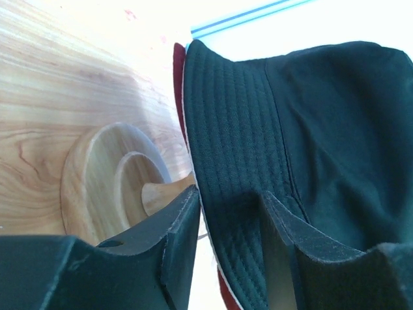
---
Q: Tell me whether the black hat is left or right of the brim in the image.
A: Right.
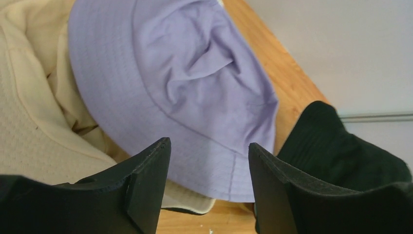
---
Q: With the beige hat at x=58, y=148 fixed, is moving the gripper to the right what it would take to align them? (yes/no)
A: No.
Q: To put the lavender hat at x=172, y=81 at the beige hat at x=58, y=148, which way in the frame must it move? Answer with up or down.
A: Down.
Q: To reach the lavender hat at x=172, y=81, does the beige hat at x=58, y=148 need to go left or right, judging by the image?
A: Right.
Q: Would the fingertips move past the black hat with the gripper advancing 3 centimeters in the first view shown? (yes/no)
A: No.
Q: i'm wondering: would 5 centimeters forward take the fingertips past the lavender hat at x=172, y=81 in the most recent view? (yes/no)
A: No.
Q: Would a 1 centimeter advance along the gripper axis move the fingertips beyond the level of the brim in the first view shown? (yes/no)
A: No.
